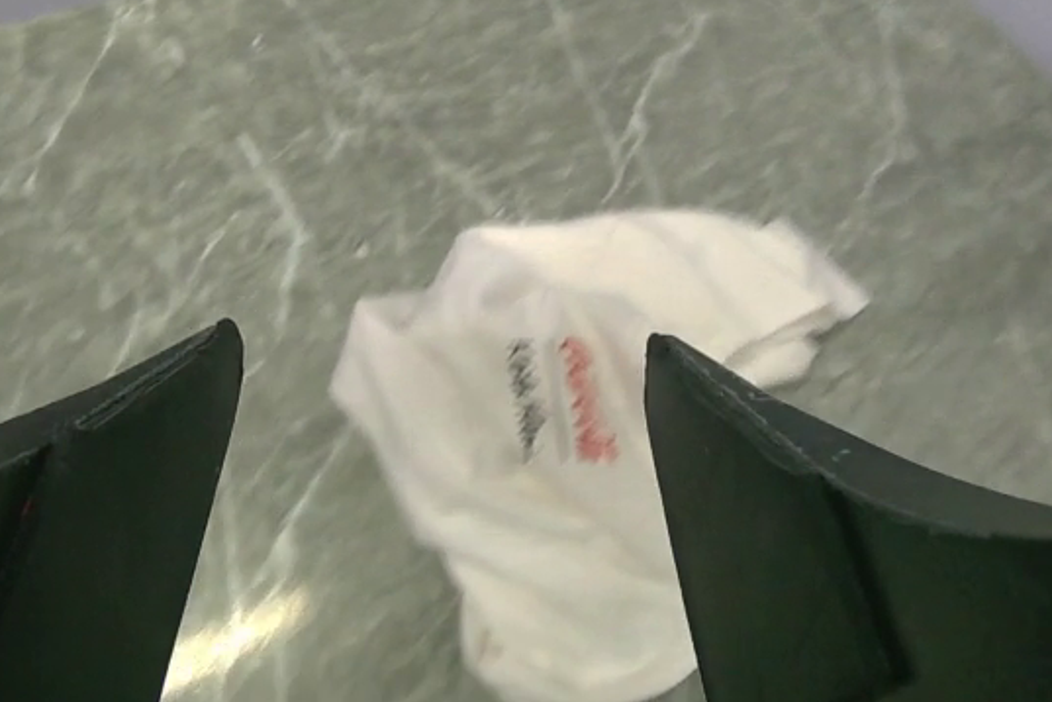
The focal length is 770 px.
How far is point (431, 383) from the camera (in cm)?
39.1
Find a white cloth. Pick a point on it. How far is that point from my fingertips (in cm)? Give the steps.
Where the fingertips would meet: pixel (440, 347), depth ≈ 14.9 cm
White cloth: pixel (494, 383), depth ≈ 37.5 cm
Ahead = object depth - fingertip depth = 37.5 - 14.9 = 22.6 cm
Right of the fingertips ≈ 1.7 cm
Down from the fingertips ≈ 4.4 cm
Straight-line distance = √(ahead² + right² + down²) = √(22.6² + 1.7² + 4.4²) = 23.1 cm
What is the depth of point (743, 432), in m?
0.10
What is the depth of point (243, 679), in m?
0.38
